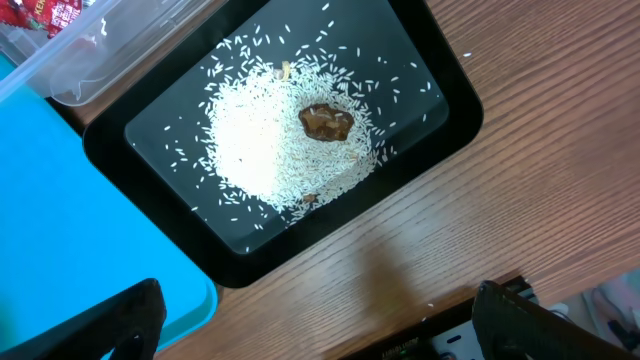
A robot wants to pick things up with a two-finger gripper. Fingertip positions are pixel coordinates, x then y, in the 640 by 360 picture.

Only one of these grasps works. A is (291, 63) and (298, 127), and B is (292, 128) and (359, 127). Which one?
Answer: B

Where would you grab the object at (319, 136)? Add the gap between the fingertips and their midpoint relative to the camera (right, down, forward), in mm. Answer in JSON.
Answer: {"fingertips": [[322, 148], [327, 93]], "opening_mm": 48, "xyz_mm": [7, -49, 279]}

